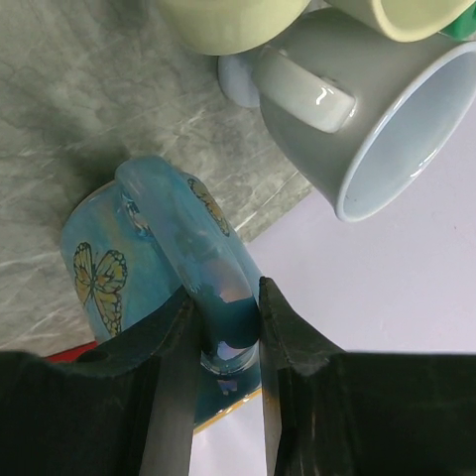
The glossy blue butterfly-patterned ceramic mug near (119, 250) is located 0.050 m from the end effector's fingertips.
